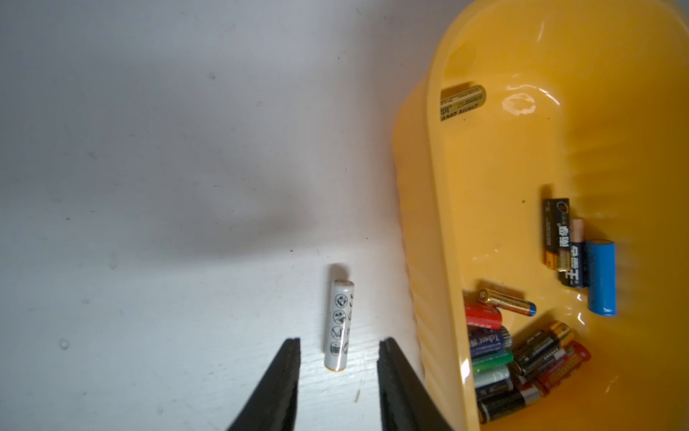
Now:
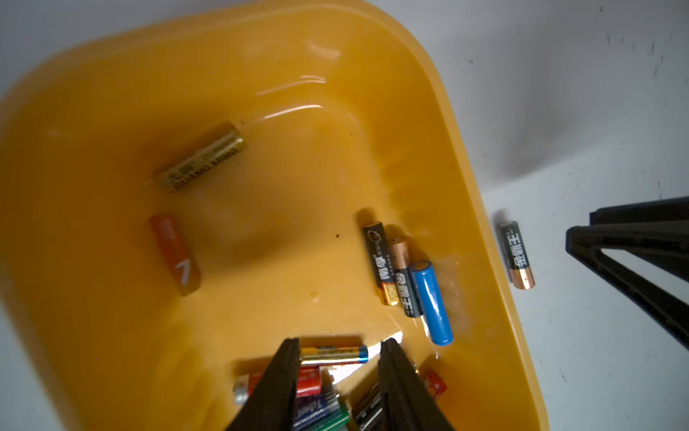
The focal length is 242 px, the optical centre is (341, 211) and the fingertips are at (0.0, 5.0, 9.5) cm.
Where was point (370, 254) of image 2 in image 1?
[547, 223]
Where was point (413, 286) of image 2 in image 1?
[585, 259]
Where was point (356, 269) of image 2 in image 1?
[531, 233]
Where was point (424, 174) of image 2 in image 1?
[639, 160]
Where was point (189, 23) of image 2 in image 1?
out of view
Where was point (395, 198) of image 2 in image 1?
[578, 181]
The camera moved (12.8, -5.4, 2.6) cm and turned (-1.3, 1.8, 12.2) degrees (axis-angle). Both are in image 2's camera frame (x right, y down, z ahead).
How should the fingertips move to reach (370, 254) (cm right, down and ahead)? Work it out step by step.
Match in image 1: (547, 223)
Lens distortion: small
Without the rotation = (547, 223) rotated by (1.3, -1.8, -12.2) degrees = (532, 175)
Shift in x = 532 - 370 = 162 px
Pixels from centre = 532 - 341 = 191 px
Depth = (focal length · move right - pixels from centre · move ahead) / shift = (242 · 12.8 - 191 · 2.6) / 162 = (3097.6 - 496.6) / 162 = 2601 / 162 = 16.1 cm
Right of the camera = (x - centre x) · depth / focal length = (370 - 341) · 16.1 / 242 = 1.9 cm
Down from the camera = (y - centre y) · depth / focal length = (254 - 211) · 16.1 / 242 = 2.9 cm
From the fingertips = (right, down, depth) - fingertips = (1.9, 2.9, 16.1) - (0.0, 5.0, 9.5) = (1.9, -2.1, 6.6) cm
If I closed now, would that point be between the fingertips? no
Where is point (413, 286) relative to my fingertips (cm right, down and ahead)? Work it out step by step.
Match in image 1: (585, 259)
Lens distortion: small
Without the rotation = (585, 259) rotated by (1.3, -1.8, -12.2) degrees = (574, 202)
Shift in x = 574 - 413 = 161 px
Pixels from centre = 574 - 341 = 233 px
Depth = (focal length · move right - pixels from centre · move ahead) / shift = (242 · 12.8 - 233 · 2.6) / 161 = (3097.6 - 605.8) / 161 = 2491.8 / 161 = 15.5 cm
Right of the camera ≈ 4.7 cm
Down from the camera ≈ 4.5 cm
From the fingertips = (right, down, depth) - fingertips = (4.7, 4.5, 15.5) - (0.0, 5.0, 9.5) = (4.7, -0.5, 6.0) cm
If I closed now, would that point be between the fingertips? no
